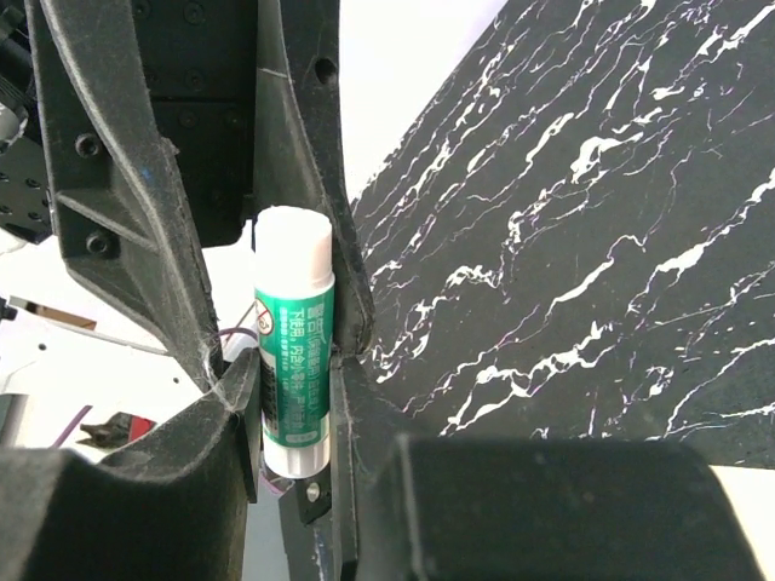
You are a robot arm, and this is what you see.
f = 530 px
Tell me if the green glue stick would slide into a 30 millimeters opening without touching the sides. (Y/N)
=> Y.
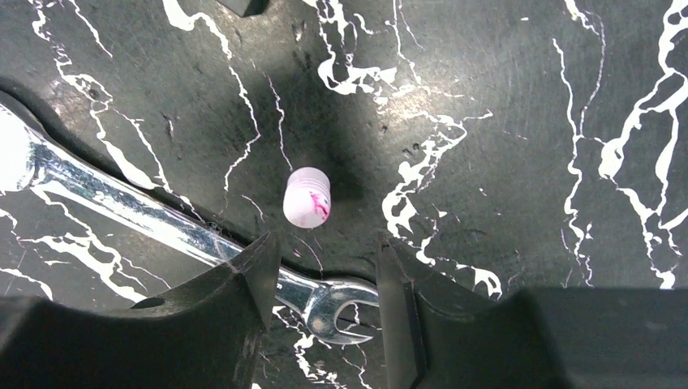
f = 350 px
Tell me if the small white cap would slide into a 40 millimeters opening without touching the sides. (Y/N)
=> Y.
